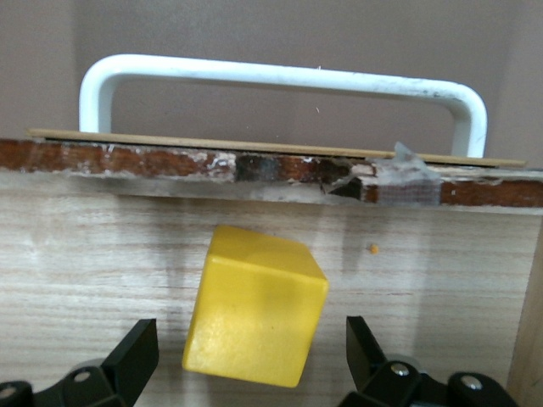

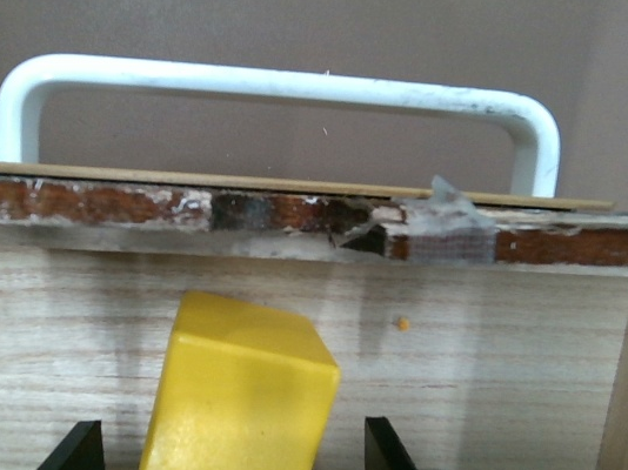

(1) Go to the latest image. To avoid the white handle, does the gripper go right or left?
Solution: right
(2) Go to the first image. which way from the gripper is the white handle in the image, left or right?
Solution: left
